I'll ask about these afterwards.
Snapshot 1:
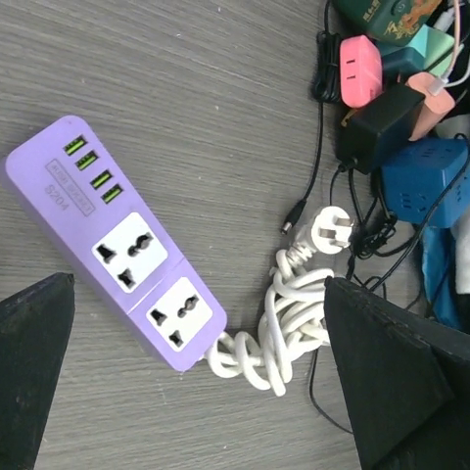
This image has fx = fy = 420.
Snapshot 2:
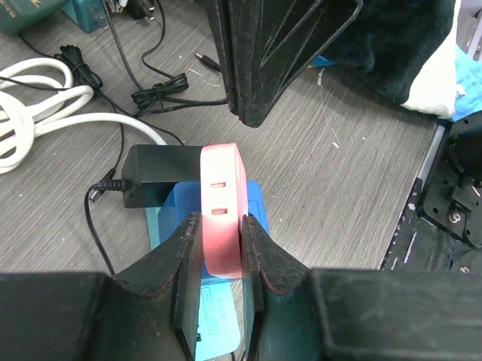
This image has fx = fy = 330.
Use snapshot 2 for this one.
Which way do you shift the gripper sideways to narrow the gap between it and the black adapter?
Left
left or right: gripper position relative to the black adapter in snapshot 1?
Left
